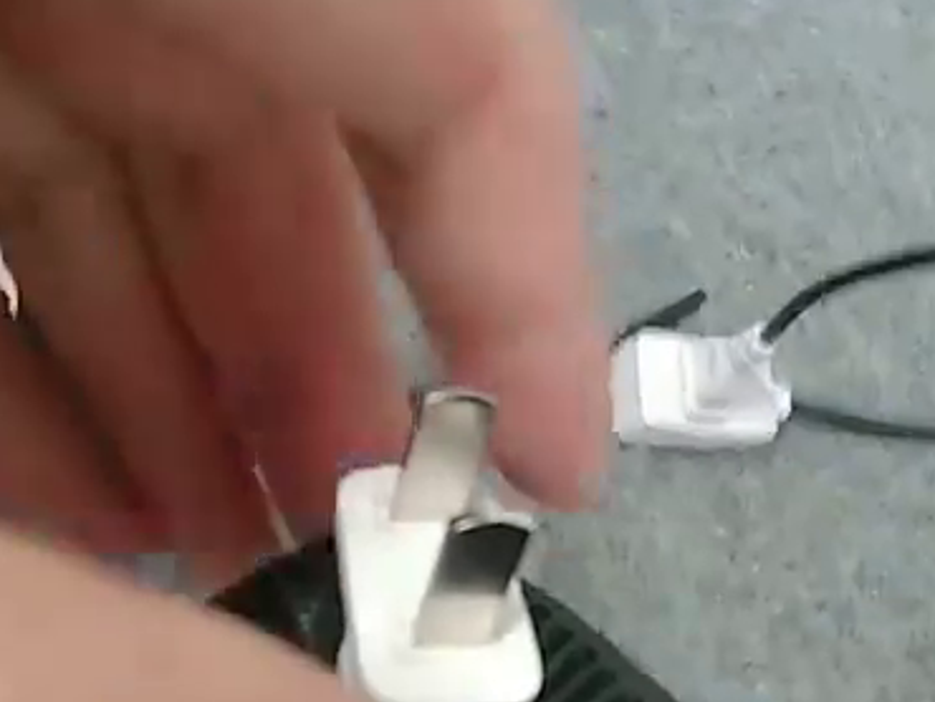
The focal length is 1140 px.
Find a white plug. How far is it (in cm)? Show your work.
Position in the image: (691, 392)
Edge pixels: (698, 337), (703, 448)
Size in the image = sqrt((703 - 698)^2 + (448 - 337)^2) = 111 px
Actual size ≈ 3.4 cm
Distance = focal length * actual size / size in the image = 1140 * 3.4 / 111 = 34.9 cm
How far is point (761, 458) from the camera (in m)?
0.366
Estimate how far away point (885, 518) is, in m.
0.375
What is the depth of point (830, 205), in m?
0.418
